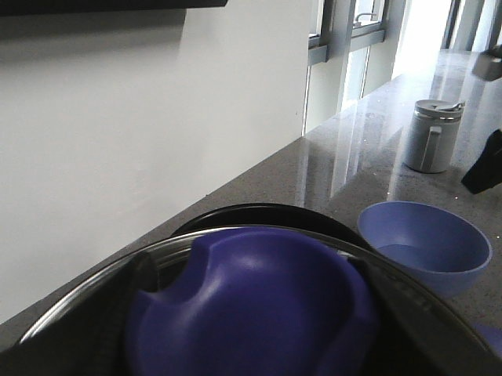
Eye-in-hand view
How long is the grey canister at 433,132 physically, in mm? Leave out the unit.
144
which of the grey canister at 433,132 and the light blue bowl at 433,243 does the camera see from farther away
grey canister
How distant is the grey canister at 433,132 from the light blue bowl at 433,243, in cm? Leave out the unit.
27.2
